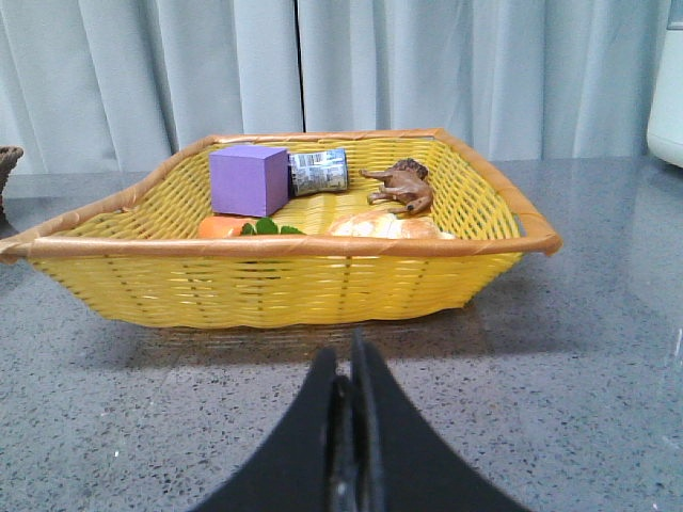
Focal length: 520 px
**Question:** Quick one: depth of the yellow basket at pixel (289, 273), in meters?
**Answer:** It's about 0.271 meters away.

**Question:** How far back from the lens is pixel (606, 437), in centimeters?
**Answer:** Around 23.7 centimeters.

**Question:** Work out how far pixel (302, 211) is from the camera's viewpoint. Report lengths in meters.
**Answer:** Roughly 0.542 meters.

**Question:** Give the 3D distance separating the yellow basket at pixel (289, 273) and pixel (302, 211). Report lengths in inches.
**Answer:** They're about 10.9 inches apart.

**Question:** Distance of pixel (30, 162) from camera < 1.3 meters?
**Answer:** yes

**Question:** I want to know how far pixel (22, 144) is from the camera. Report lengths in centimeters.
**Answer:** The depth is 78.7 centimeters.

